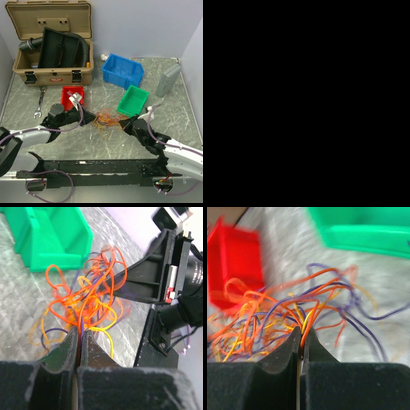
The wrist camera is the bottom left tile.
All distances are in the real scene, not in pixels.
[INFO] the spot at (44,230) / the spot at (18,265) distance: 11.8 cm
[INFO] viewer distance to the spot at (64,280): 34.9 cm
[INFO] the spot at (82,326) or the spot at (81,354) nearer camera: the spot at (81,354)
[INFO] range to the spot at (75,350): 9.6 cm
